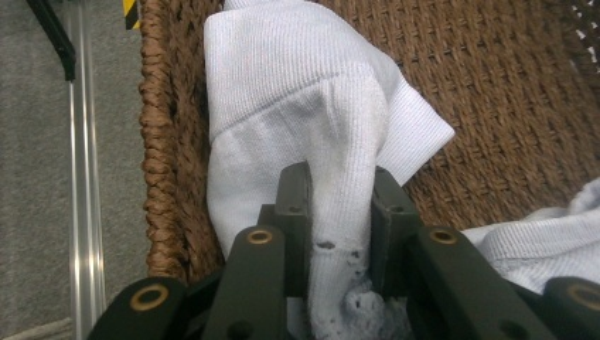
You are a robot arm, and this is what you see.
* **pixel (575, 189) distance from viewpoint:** 7 in
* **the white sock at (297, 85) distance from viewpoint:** 4 in
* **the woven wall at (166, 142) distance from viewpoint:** 4 in
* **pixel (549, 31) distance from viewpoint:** 9 in
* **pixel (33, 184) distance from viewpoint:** 34 in
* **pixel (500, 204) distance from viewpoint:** 7 in
